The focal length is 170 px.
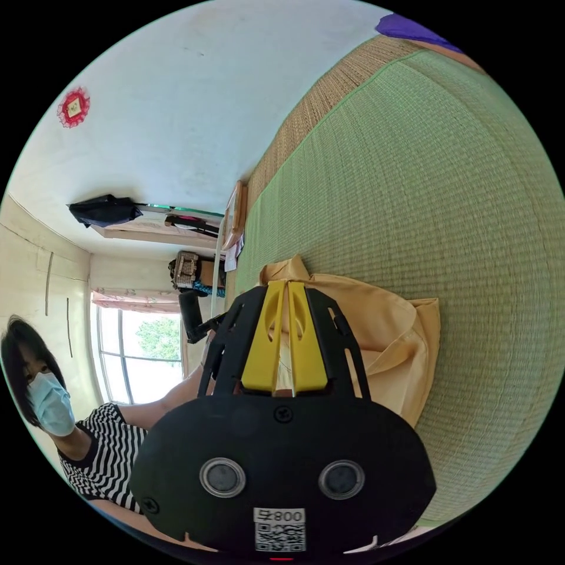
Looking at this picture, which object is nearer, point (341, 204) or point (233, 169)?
point (341, 204)

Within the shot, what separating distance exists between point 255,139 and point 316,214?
23.40 inches

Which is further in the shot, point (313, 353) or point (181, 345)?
point (181, 345)

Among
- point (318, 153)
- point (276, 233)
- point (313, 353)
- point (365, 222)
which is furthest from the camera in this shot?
point (276, 233)

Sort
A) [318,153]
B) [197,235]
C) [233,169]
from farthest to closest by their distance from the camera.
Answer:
[197,235]
[233,169]
[318,153]

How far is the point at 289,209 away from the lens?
0.399m

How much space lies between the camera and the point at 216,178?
0.793 meters

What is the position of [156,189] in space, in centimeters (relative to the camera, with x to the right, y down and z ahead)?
(-85.5, -64.6, 78.6)

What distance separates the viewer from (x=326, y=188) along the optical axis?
0.274 meters

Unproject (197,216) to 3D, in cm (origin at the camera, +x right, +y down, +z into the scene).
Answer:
(-71.1, -56.2, 115.7)

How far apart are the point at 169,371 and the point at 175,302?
1.440m

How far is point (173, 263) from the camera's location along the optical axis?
214.9cm

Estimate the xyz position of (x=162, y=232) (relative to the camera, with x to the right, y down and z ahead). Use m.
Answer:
(-1.461, -0.642, 1.594)

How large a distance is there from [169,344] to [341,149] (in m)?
3.483

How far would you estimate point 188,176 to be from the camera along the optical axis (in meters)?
0.743

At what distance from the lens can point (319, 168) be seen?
0.966 ft

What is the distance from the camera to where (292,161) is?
0.397 metres

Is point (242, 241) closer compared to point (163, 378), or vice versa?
point (242, 241)

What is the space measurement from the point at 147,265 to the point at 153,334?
49.16 inches

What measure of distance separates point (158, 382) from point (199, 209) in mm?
3376

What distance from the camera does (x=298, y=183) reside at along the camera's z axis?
365 millimetres

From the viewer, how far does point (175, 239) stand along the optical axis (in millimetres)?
1745

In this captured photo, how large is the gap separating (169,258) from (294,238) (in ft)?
8.848
